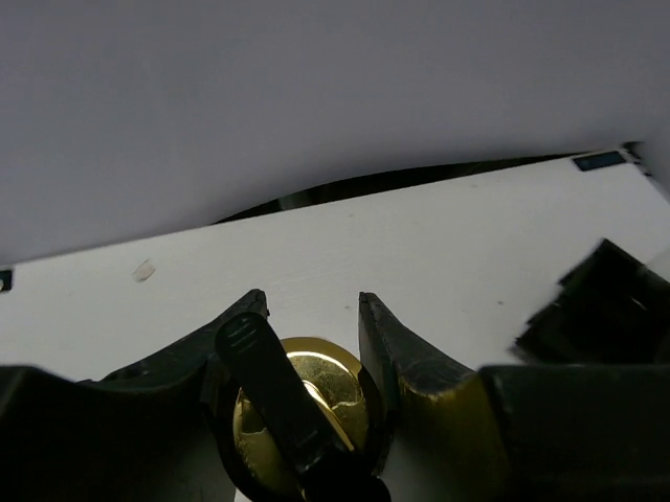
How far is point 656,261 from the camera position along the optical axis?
601 mm

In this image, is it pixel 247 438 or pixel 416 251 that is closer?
pixel 247 438

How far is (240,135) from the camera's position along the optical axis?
498 mm

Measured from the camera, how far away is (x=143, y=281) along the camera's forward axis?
51.6 centimetres

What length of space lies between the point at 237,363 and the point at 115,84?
0.397 metres

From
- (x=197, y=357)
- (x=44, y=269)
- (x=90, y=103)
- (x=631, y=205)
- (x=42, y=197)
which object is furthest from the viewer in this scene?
(x=631, y=205)

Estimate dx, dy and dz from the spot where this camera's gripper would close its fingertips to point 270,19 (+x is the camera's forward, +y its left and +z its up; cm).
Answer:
(24.0, 4.8, 24.2)

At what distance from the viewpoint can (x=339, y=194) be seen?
0.646 m

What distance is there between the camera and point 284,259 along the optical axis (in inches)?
21.68

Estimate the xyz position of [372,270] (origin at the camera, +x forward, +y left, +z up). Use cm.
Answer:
(55.5, -6.1, -2.1)

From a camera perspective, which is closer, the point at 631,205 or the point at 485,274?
the point at 485,274

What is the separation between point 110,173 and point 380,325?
1.522 ft

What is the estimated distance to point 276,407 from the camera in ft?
0.291

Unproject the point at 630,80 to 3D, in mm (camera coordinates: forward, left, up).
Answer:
(609, -455, 262)

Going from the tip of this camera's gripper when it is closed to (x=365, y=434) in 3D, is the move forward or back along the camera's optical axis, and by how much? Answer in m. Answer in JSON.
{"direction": "back", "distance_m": 0.043}

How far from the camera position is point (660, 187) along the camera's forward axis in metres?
0.701

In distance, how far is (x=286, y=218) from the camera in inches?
23.10

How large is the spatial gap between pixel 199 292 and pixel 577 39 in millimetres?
581

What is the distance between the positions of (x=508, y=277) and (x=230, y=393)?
548 millimetres

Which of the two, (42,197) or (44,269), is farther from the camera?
(44,269)

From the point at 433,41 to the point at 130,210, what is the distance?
425 mm

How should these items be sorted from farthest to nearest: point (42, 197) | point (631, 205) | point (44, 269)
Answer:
point (631, 205)
point (44, 269)
point (42, 197)

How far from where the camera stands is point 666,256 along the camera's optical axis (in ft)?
1.999

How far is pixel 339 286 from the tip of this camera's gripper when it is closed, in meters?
0.390

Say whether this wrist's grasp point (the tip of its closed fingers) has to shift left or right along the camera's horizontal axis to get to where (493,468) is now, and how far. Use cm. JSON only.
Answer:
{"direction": "right", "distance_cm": 2.1}

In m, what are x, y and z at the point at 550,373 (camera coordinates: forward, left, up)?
(0.034, -0.018, -0.010)

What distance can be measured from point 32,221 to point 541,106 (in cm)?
71.3
